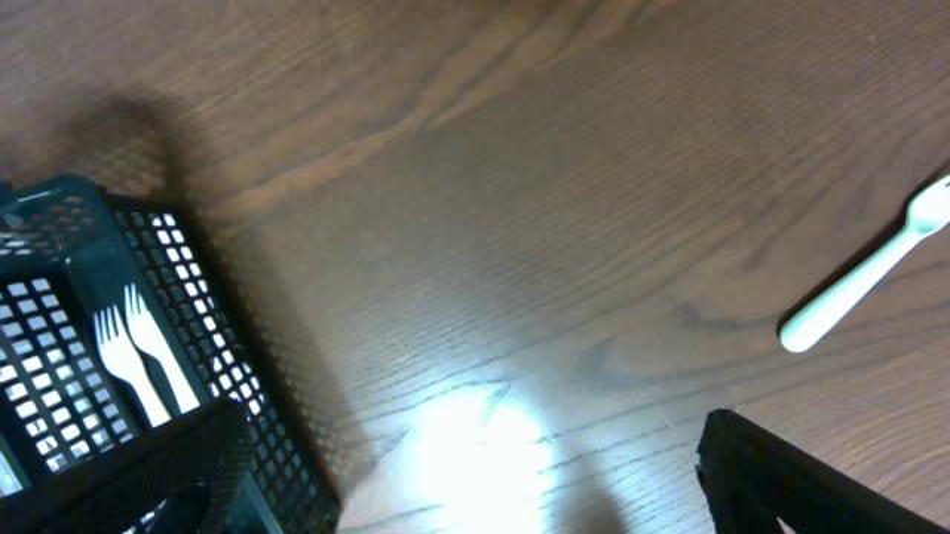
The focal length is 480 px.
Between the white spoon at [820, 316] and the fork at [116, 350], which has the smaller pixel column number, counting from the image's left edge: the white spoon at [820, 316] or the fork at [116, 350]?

the fork

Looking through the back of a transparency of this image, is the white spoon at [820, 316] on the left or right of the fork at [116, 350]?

left

